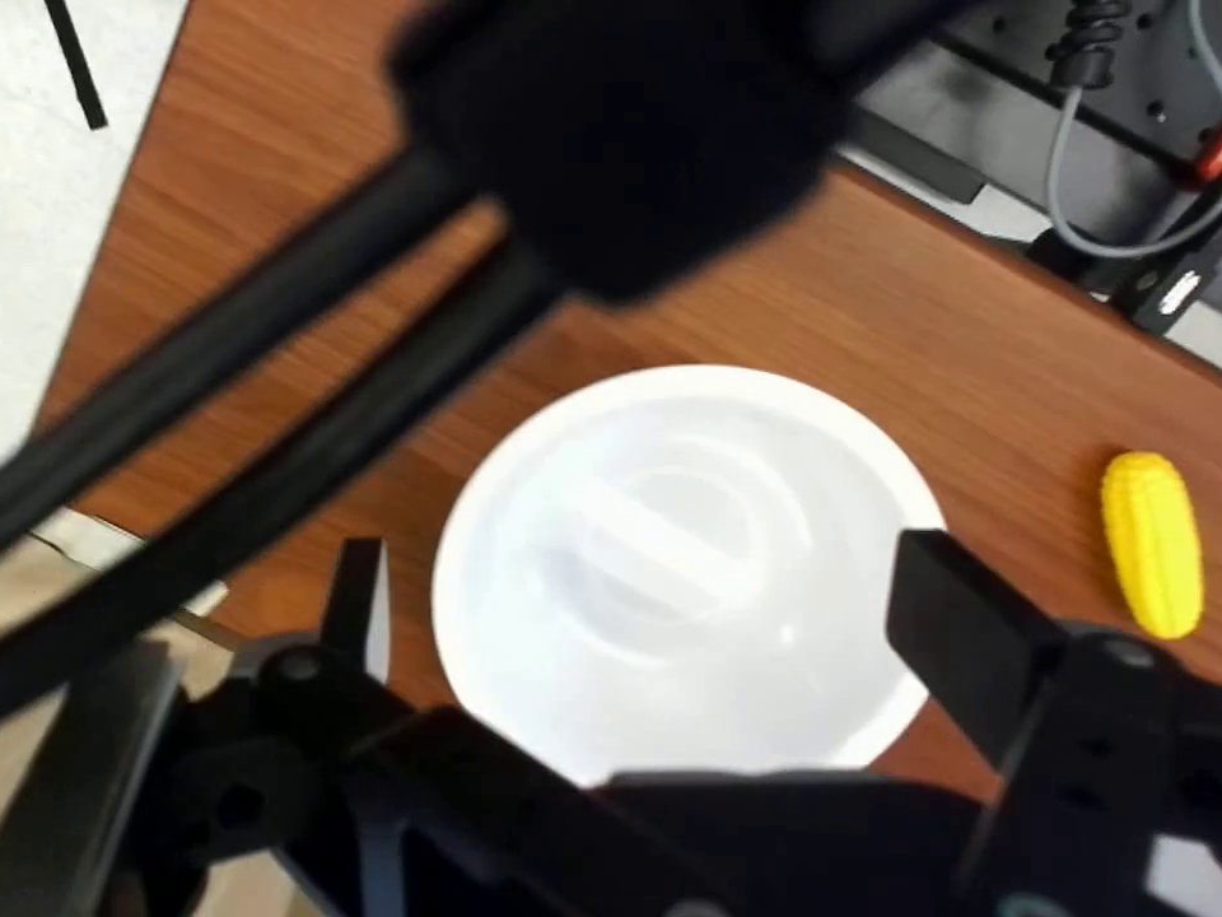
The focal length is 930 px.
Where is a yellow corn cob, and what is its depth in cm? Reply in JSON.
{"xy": [1151, 530], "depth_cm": 41.0}
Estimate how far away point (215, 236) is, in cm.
45.2
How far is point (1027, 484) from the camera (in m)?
0.437
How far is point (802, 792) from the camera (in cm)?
9.5
